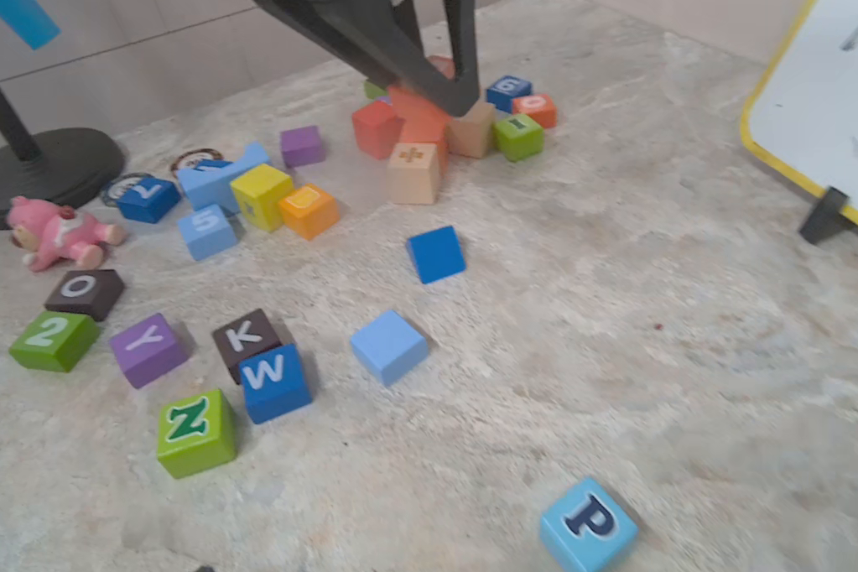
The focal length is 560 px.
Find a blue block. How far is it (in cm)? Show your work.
Position in the image: (589, 531)
Edge pixels: (557, 561), (615, 502)
Span in pixels = √((615 − 557)² + (561 − 502)²) = 83 px
True span ≈ 3.2 cm
Distance from the camera = focal length × true span / span in pixels = 560 × 3.2 / 83 = 21.6 cm
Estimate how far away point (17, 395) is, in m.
0.32
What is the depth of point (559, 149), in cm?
45.5
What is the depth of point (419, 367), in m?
0.31
